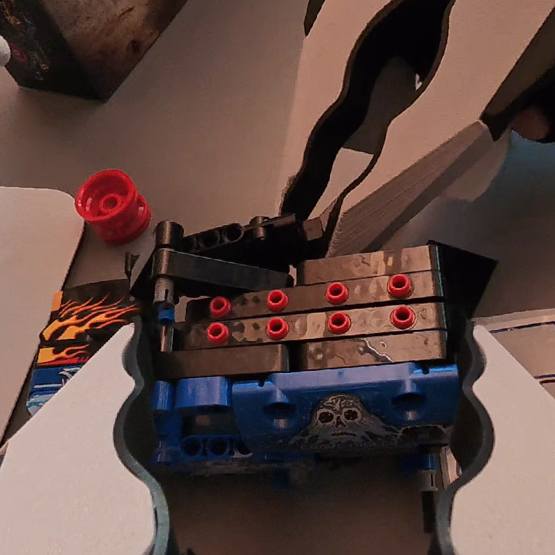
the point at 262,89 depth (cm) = 31.6
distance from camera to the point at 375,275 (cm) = 13.8
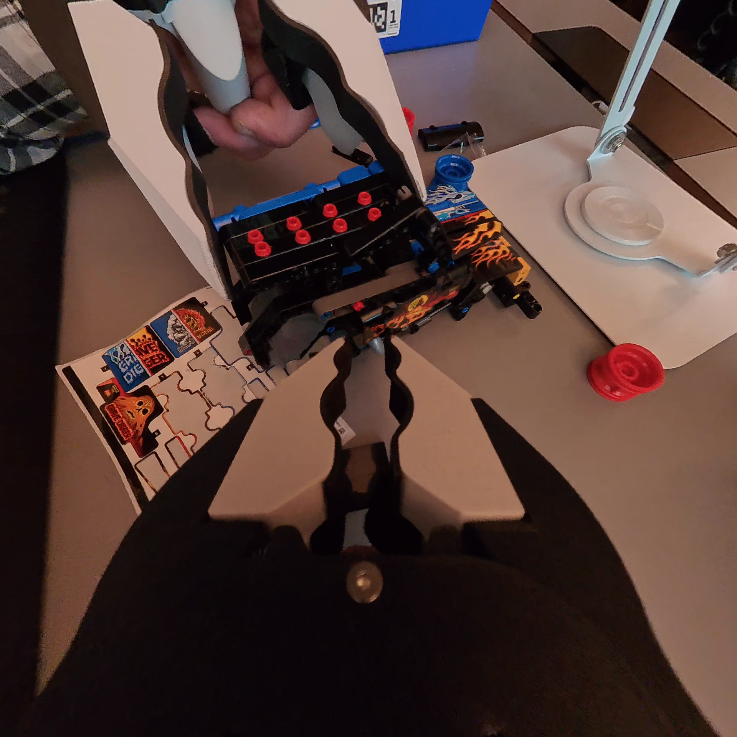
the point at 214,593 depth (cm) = 4.8
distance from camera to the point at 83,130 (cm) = 26.6
